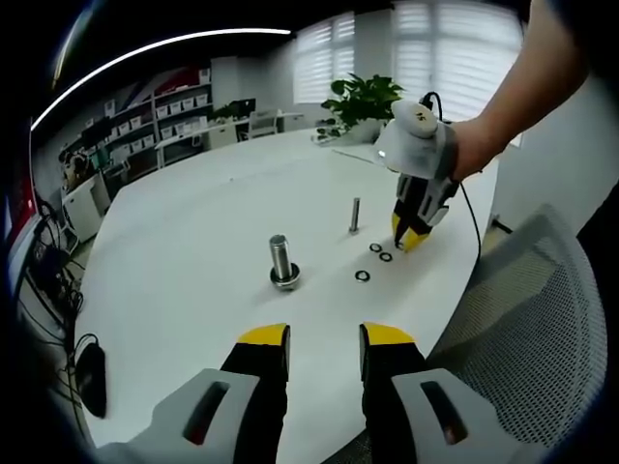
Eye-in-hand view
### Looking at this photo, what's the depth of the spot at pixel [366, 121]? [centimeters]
around 81.7 cm

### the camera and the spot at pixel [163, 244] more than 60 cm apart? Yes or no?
no

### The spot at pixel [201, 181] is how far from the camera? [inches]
around 21.6 in

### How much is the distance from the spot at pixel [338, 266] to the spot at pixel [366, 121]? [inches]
around 31.6 in

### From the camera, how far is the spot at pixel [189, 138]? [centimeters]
around 329.9 cm

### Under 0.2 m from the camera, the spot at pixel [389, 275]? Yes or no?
no

